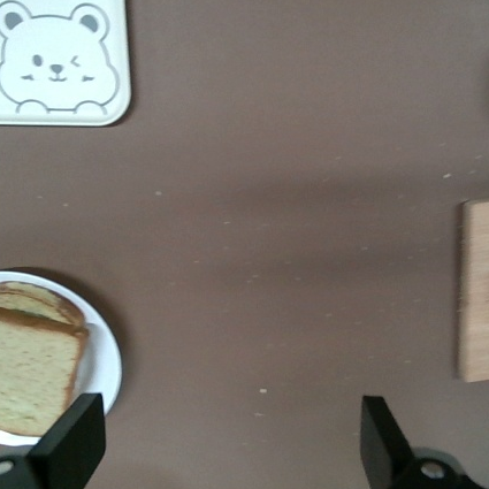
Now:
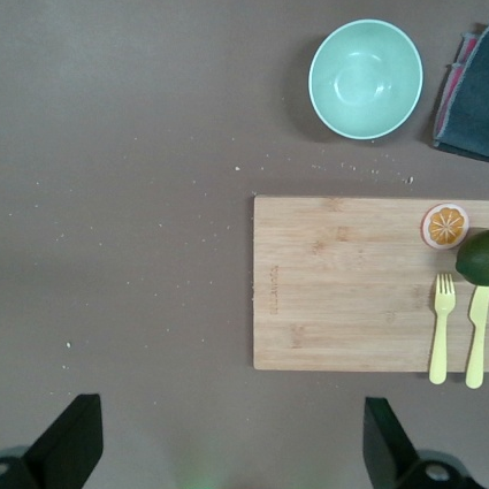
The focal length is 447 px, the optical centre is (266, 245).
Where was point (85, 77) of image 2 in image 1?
[279, 96]
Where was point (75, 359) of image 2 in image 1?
[270, 404]
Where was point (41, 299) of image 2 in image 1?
[233, 347]
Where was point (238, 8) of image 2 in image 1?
out of view
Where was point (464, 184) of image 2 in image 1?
out of view
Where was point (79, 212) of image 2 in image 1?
[274, 247]
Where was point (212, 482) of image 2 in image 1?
out of view
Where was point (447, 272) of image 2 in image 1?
out of view
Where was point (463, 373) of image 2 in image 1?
out of view
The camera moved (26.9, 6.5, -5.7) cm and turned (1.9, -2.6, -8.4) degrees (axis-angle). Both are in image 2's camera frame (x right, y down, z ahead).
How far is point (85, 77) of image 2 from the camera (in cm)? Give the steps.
Same point in image 1: (279, 96)
Lens distortion: small
Without the rotation = (279, 96) rotated by (-1.9, 2.6, 8.4) degrees = (319, 117)
Parallax in x = 319 − 85 = 234 px
Pixels from centre = 319 − 266 = 53 px
Depth = (focal length × move right − pixels from centre × move ahead) / parallax = (447 × 26.9 − 53 × (-5.7)) / 234 = (12024.3 − (-302.1)) / 234 = 12326.4 / 234 = 52.7 cm
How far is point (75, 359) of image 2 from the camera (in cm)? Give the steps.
Same point in image 1: (270, 404)
Lens distortion: small
Without the rotation = (270, 404) rotated by (-1.9, 2.6, 8.4) degrees = (266, 421)
Parallax in x = 266 − 75 = 191 px
Pixels from centre = 266 − 266 = 0 px
Depth = (focal length × move right − pixels from centre × move ahead) / parallax = (447 × 26.9 − 0 × (-5.7)) / 191 = (12024.3 − 0) / 191 = 12024.3 / 191 = 63.0 cm
